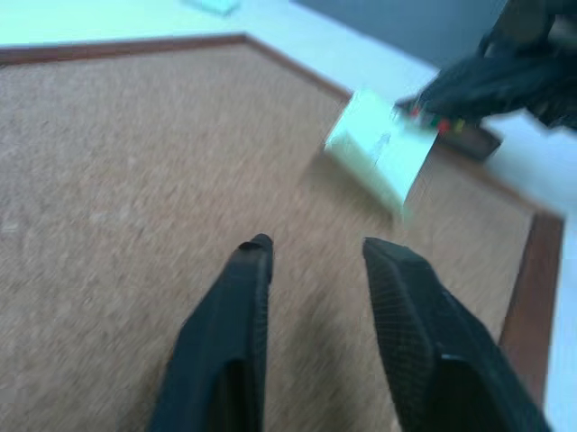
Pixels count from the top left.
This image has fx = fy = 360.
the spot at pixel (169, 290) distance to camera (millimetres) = 117
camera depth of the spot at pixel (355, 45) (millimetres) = 522
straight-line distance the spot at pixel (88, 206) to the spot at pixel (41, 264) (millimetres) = 30
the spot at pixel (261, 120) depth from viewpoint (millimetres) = 227
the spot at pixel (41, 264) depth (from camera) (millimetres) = 110
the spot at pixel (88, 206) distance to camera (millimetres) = 133
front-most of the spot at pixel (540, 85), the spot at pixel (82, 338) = spot at pixel (82, 338)
